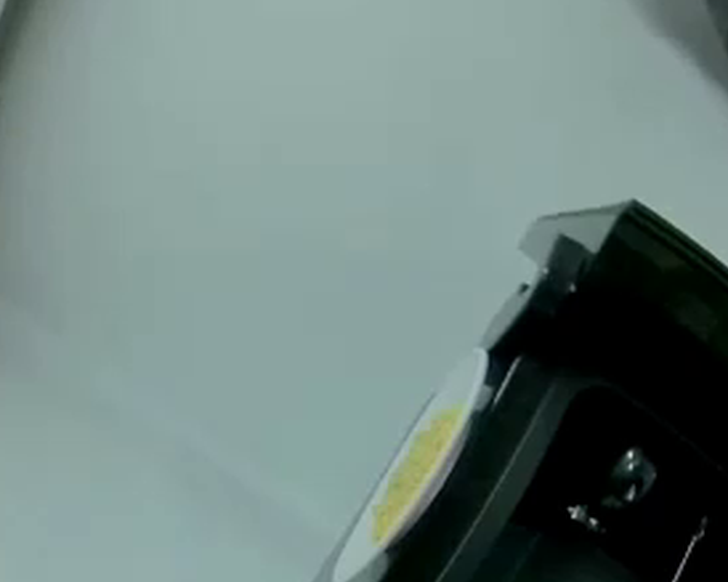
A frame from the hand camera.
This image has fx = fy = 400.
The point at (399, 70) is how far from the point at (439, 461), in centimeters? It comes to 84.2 cm.
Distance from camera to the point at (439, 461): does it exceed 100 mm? Yep
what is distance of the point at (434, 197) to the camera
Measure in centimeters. About 81.4 cm.
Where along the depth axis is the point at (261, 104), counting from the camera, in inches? About 35.1 in from the camera.
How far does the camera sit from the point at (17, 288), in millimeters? Somewhere near 1007 mm.
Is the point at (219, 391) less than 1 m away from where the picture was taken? Yep
